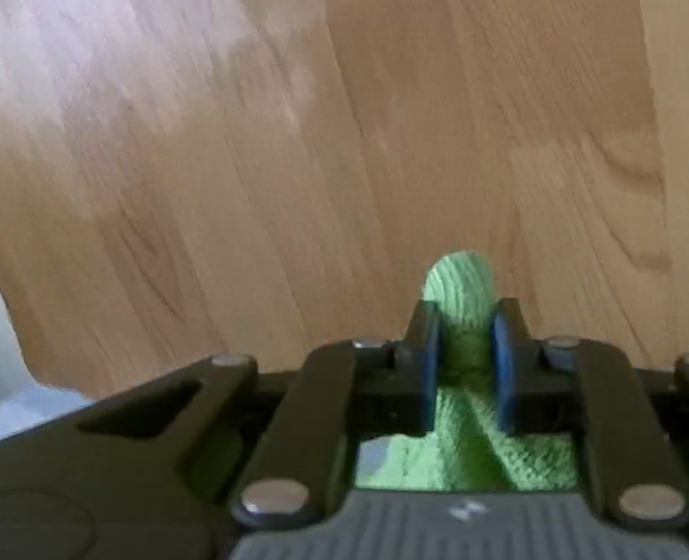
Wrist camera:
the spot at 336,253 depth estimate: 40.9 centimetres
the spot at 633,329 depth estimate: 34.7 centimetres
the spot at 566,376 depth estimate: 8.9 centimetres
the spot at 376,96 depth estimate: 34.6 centimetres
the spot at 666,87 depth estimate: 27.7 centimetres
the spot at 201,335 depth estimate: 50.6 centimetres
